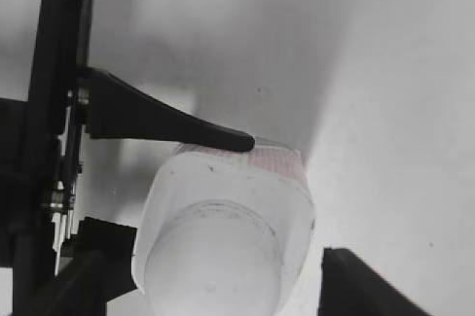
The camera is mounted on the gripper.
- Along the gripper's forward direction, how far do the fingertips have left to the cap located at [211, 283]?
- Approximately 0.009 meters.
